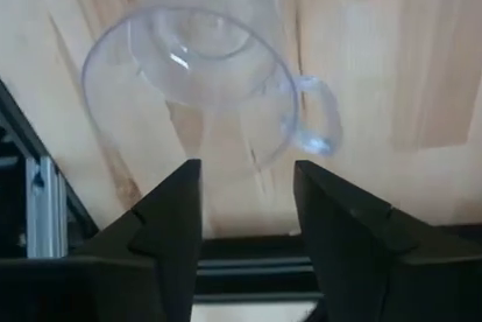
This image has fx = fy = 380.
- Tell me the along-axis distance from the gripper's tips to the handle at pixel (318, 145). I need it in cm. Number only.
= 11.5
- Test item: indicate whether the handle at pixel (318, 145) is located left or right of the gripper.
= right
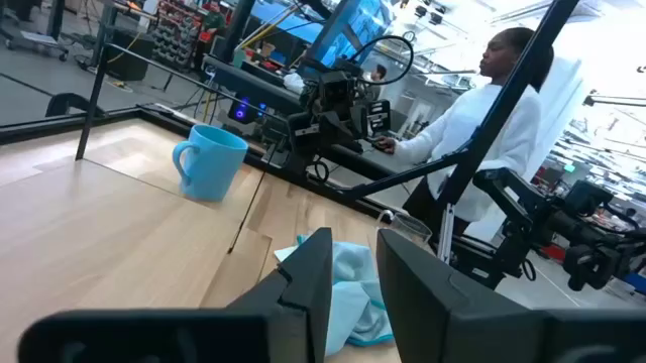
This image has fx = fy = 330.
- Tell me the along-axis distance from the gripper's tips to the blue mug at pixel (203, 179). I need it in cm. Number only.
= 30.3
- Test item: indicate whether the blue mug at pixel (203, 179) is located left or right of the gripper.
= left
